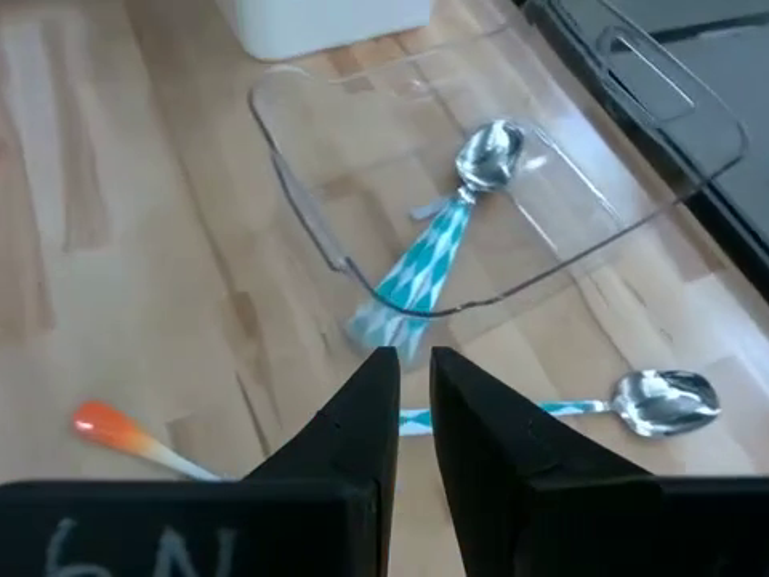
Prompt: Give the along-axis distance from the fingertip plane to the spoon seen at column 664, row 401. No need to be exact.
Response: 17 centimeters.

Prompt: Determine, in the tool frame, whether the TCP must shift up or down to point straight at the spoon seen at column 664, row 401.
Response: Down.

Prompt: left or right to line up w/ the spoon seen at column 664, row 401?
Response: Right.

